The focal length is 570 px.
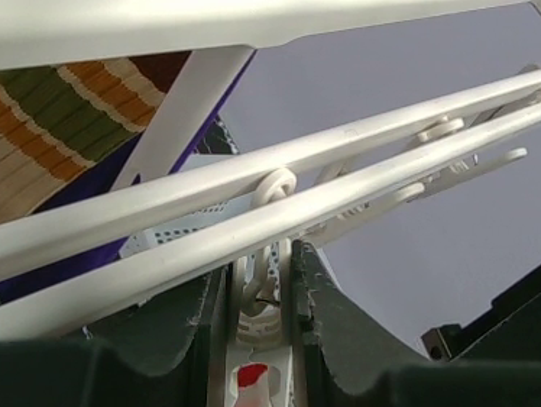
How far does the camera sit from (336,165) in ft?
0.450

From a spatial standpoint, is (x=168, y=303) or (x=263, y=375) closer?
(x=168, y=303)

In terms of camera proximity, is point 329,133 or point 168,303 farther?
point 329,133

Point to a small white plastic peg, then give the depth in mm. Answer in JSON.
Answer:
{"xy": [262, 315], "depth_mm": 129}

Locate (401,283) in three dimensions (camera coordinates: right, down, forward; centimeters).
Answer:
(20.1, 12.2, 87.1)

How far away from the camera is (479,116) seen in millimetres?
178

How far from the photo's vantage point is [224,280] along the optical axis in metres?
0.117

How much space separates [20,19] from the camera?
102 millimetres

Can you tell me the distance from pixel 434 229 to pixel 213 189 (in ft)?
2.505

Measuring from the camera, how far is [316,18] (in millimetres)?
154

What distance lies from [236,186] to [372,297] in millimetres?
824

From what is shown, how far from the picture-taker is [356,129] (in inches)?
5.26

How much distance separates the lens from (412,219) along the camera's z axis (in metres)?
0.843

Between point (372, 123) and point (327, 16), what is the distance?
39 mm

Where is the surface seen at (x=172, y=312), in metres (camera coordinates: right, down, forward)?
(-0.016, 0.018, 0.095)

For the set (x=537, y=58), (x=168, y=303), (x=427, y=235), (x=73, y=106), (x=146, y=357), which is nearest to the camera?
(x=146, y=357)

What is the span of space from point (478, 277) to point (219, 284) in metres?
0.760

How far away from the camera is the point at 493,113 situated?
18.4 centimetres
